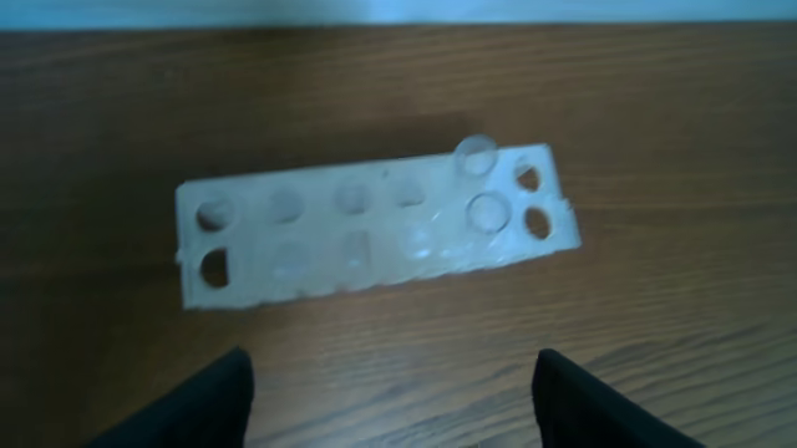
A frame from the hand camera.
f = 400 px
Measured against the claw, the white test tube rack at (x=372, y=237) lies left.
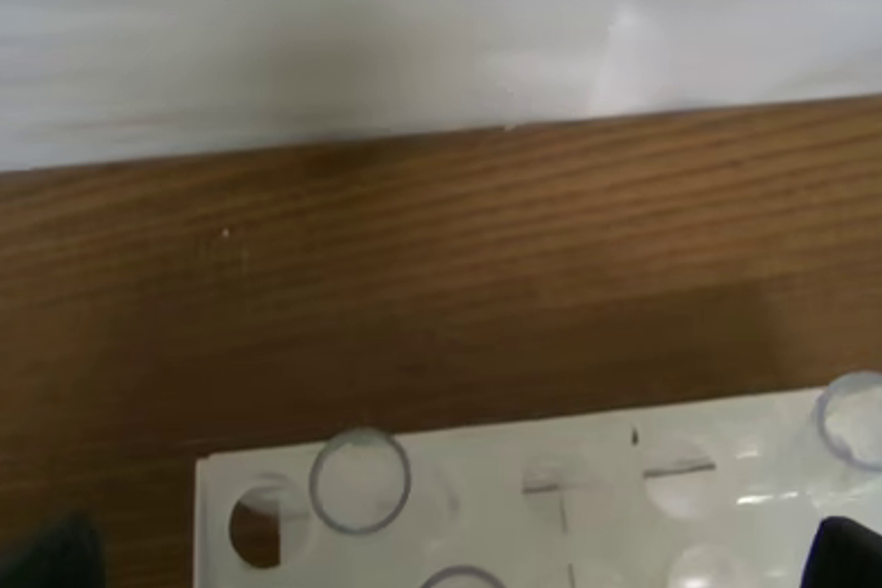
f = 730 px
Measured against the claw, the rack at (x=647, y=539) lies right.
